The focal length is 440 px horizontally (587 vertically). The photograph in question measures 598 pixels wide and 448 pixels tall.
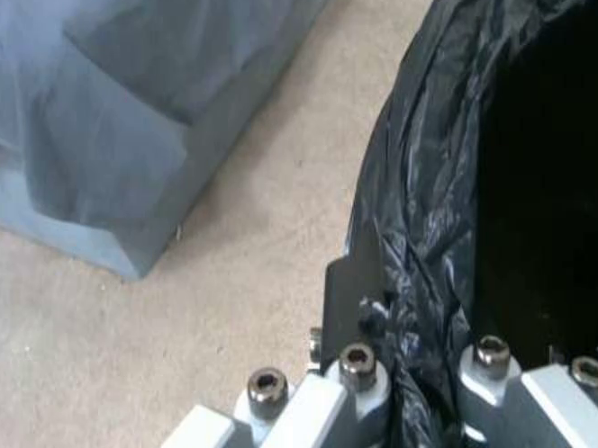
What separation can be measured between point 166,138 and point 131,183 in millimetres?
56

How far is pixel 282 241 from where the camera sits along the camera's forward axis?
0.639m

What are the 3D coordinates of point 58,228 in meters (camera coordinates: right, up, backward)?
(-0.355, -0.006, -0.684)

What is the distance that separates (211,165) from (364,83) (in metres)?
0.292

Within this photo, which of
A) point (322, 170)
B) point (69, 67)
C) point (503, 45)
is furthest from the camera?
point (322, 170)

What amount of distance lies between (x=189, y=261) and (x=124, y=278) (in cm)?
10.3

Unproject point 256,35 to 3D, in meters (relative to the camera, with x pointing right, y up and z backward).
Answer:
(-0.063, 0.217, -0.698)

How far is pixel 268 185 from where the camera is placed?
0.714 meters

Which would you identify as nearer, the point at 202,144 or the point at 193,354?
the point at 193,354

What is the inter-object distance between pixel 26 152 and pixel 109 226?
4.13 inches

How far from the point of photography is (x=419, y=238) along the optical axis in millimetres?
109

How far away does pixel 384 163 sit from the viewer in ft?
0.404

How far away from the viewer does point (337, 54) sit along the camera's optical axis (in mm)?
875

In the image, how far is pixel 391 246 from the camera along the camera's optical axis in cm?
11.2

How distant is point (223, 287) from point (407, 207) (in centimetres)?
53.2

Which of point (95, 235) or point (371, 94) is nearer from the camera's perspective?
point (95, 235)

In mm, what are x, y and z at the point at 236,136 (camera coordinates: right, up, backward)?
(-107, 115, -795)

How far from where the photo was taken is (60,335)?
0.655 meters

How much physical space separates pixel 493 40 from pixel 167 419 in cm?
51.1

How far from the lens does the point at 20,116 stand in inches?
18.29

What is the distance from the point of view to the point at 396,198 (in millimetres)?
112

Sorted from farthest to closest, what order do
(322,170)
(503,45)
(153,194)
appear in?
(322,170), (153,194), (503,45)

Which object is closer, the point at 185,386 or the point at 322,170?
the point at 185,386
